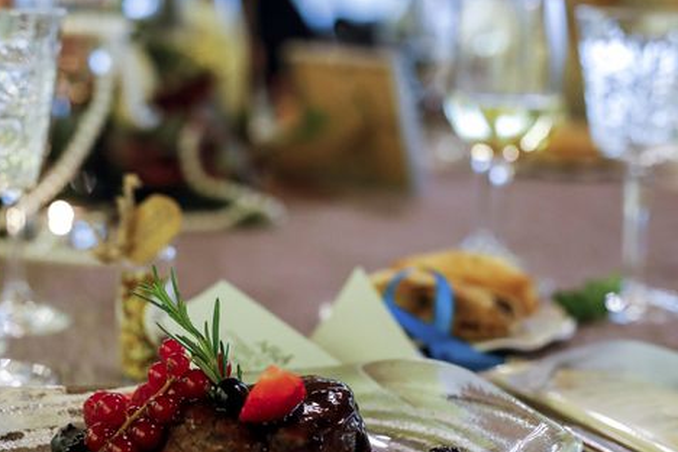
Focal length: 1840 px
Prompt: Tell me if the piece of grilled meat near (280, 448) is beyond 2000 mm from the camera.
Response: no

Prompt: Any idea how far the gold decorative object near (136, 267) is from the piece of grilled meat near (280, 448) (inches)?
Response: 8.3 in

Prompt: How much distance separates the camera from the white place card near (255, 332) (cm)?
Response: 85.6 cm

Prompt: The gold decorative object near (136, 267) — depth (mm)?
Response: 887 mm

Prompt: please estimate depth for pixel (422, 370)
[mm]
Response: 797 mm

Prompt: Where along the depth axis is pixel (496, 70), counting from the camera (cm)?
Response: 117.1 cm

